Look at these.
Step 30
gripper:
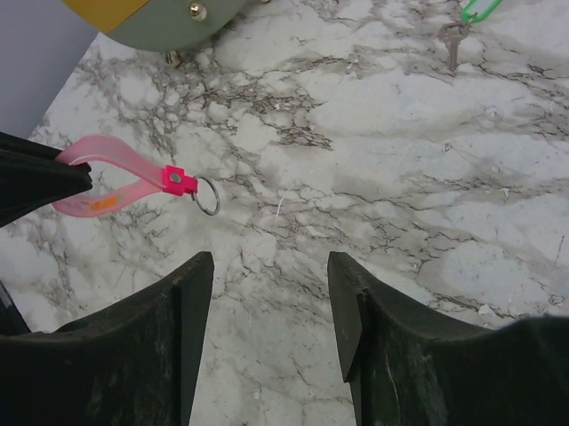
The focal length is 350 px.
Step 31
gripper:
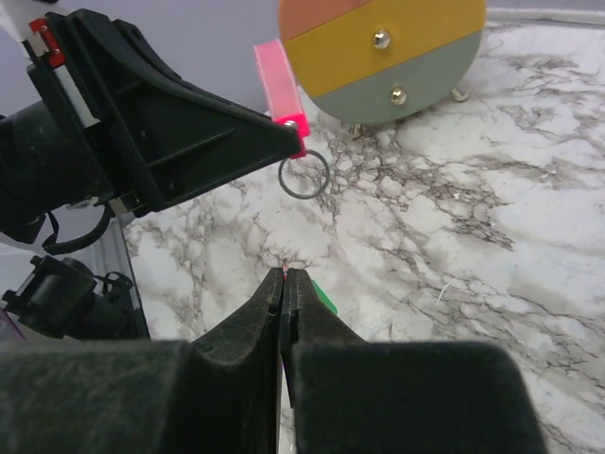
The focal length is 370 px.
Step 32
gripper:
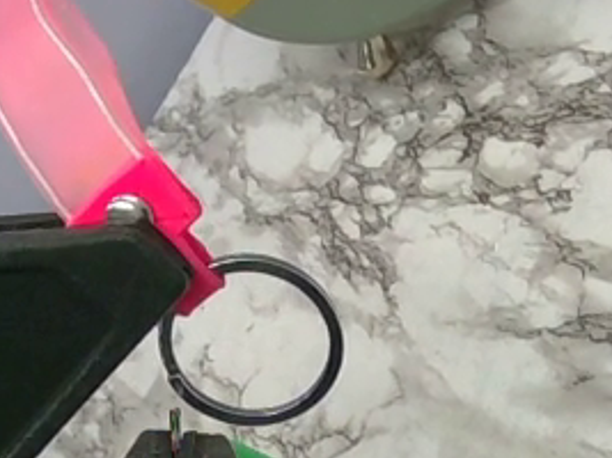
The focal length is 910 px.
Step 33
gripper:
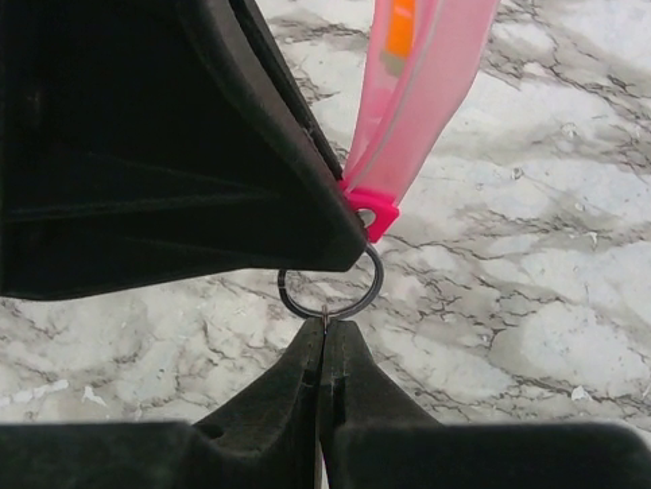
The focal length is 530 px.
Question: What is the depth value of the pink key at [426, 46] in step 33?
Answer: Depth: 113 mm.

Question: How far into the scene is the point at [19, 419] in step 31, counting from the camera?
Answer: About 31 mm.

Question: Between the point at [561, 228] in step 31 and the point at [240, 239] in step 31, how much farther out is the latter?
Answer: Close to 200 mm.

